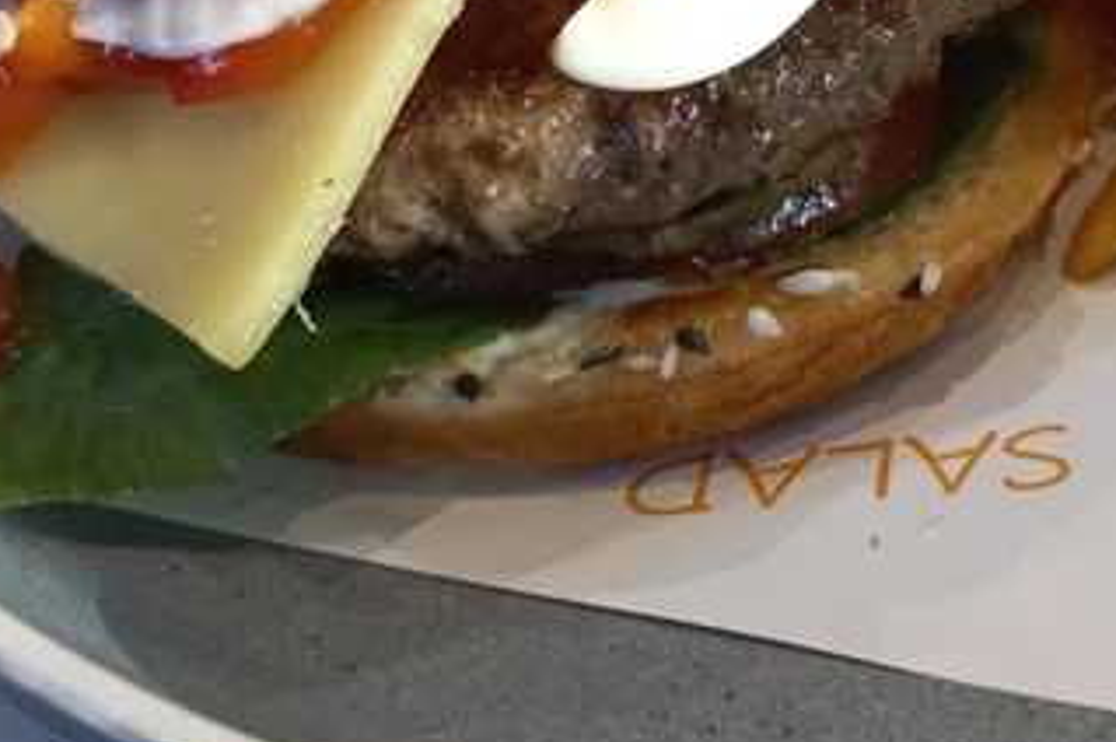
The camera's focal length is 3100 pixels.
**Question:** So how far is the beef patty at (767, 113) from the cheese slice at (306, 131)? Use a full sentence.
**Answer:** The 3D distance between the beef patty at (767, 113) and the cheese slice at (306, 131) comes to 4.2 cm.

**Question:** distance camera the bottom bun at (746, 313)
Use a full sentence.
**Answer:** The range from the camera to the bottom bun at (746, 313) is 28.9 cm.

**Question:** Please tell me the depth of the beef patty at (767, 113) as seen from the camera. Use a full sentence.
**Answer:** In this image, the depth of the beef patty at (767, 113) is roughly 28.5 cm.

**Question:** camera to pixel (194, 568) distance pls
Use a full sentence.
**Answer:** The estimated depth of pixel (194, 568) from the camera is 27.8 cm.

